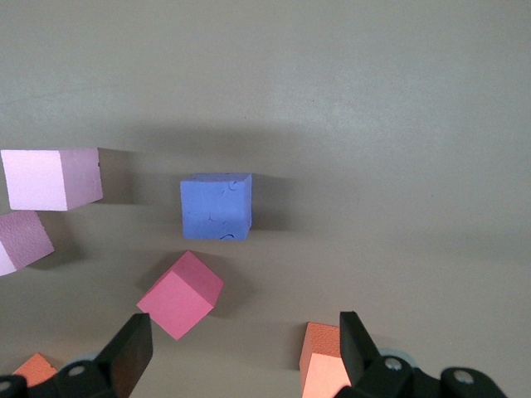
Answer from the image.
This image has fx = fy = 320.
Question: Which sits closer to the frame's right border: the purple-blue block at (216, 199) or the purple block at (25, 240)?
A) the purple block
B) the purple-blue block
Answer: B

Question: Starting a slow upward pan at the bottom of the picture, which would a viewer see before the other: the orange block at (323, 373) or the purple block at (25, 240)?
A) the purple block
B) the orange block
Answer: B

Question: If the gripper ignored the item closer to the image's bottom edge, which of the purple block at (25, 240) or the orange block at (323, 373) would it pick?
A) the orange block
B) the purple block
Answer: B

Question: If you extend the line from the purple-blue block at (216, 199) through the purple block at (25, 240) beyond the purple block at (25, 240), does it keep heading left or right horizontally?
A) right
B) left
Answer: B

Question: Which answer, left or right, is the true side of the gripper where the orange block at (323, 373) sits in the camera view?
A) left
B) right
Answer: B

Question: For the pink block at (185, 293) to have a smaller x coordinate than the orange block at (323, 373), which way must the x-axis increase across the image: right or left?
A) left
B) right
Answer: B

